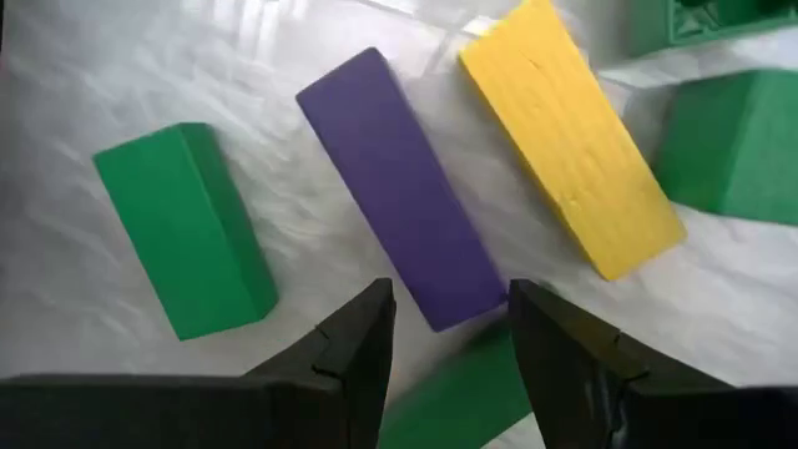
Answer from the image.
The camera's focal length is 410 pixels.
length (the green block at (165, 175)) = 0.060 meters
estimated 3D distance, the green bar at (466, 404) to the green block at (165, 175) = 0.111 meters
